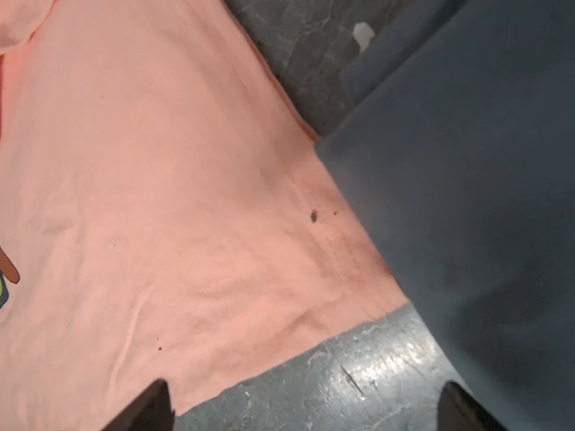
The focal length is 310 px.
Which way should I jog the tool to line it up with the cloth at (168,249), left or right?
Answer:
left
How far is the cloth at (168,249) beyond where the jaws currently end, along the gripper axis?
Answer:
9.2 centimetres
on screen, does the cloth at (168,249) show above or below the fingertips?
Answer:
above
